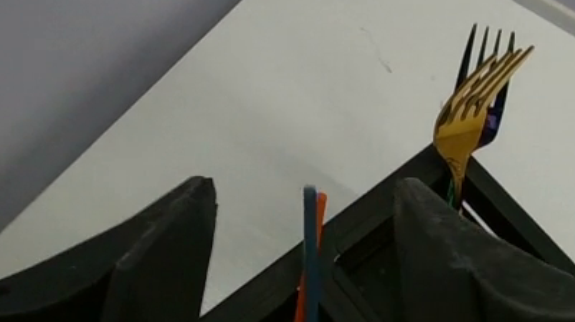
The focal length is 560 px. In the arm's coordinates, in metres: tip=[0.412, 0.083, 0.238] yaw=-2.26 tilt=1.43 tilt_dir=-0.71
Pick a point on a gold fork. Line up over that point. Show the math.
Gold fork: at (462, 118)
Where the gripper would land: (281, 284)
Offset right in the image: about 0.072 m
Offset up in the image: about 0.063 m
Image right, in the arm's axes = (cos(yaw), sin(yaw)) = (cos(-2.26), sin(-2.26)) = (-0.636, -0.772)
Image up, in the arm's axes = (-sin(yaw), cos(yaw)) = (0.772, -0.636)
Move = offset right * image right + offset up * image up = 0.072 * (-0.636, -0.772) + 0.063 * (0.772, -0.636) = (0.003, -0.096) m
New position = tip + move = (0.412, 0.083) + (0.003, -0.096) = (0.415, -0.013) m
Length of the move = sqrt(0.003^2 + (-0.096)^2) = 0.096 m
Lined up before the move (within 0.02 m)? 0.096 >= 0.02, so no
